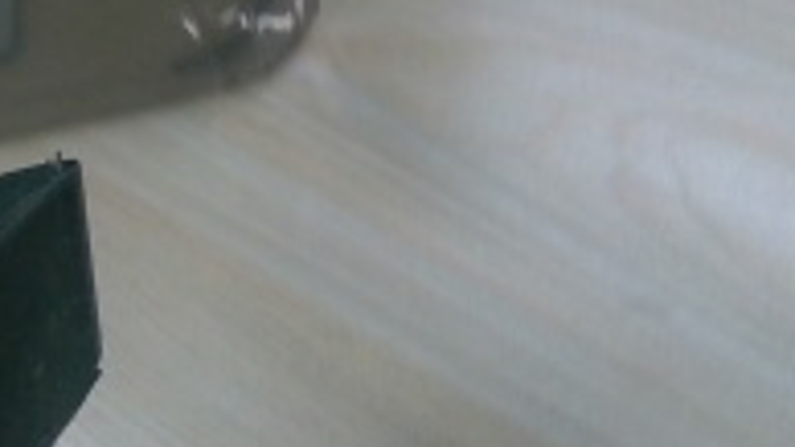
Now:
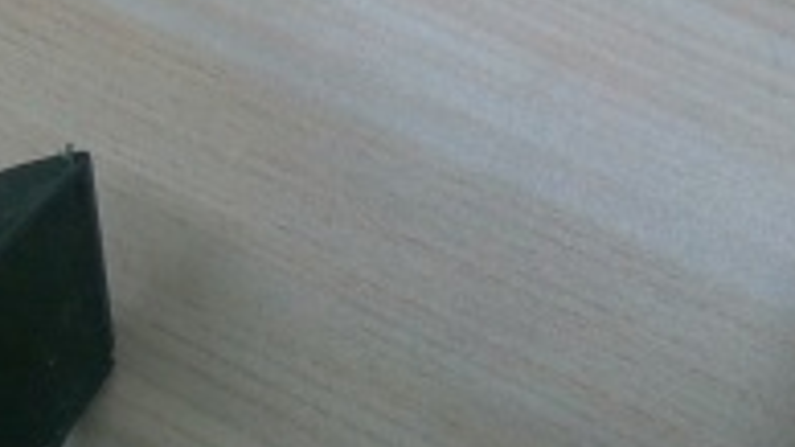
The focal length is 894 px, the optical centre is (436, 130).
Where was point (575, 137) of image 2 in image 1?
[648, 442]
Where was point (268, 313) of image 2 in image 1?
out of view
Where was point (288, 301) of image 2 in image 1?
out of view
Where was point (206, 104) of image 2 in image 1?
[408, 399]
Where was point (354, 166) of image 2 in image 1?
out of view
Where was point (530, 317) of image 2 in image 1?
out of view
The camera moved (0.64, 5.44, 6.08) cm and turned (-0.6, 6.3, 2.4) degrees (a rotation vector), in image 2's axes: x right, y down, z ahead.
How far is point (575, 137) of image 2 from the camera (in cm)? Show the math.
In image 1: (648, 442)
Lens distortion: small
Without the rotation = (648, 442) rotated by (0.6, -6.3, -2.4) degrees = (558, 418)
Disparity in y = 418 − 137 = 281 px
Pixels from centre = 418 − 130 = 288 px
Depth = (focal length × move down − pixels from centre × move ahead) / disparity = (894 × 5.44 − 288 × 6.08) / 281 = (4863.36 − 1751.04) / 281 = 3112.32 / 281 = 11.1 cm
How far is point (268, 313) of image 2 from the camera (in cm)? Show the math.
In image 1: out of view, so can't triangulate
Depth by eye ≈ 10.0 cm
